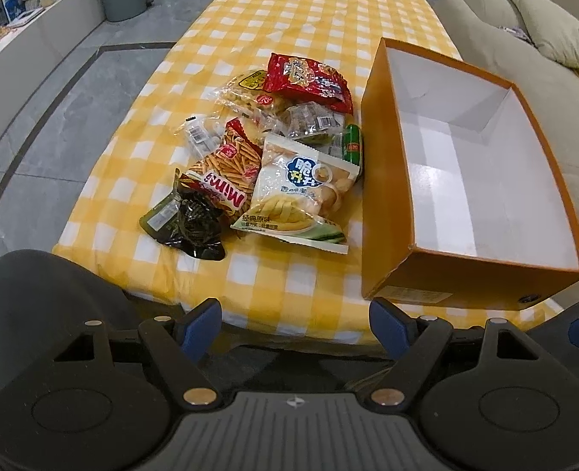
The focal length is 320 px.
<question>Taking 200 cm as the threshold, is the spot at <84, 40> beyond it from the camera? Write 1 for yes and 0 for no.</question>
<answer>0</answer>
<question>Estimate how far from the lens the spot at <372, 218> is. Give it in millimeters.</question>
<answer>Looks like 298 mm.</answer>
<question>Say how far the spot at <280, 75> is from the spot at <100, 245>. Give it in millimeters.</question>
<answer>294 mm or so.</answer>
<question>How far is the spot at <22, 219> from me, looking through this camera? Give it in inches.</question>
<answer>28.2 in from the camera.</answer>
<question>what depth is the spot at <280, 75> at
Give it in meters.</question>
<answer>About 0.370 m from the camera.</answer>
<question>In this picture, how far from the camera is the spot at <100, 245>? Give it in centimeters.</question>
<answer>I'd estimate 29.2 cm.</answer>
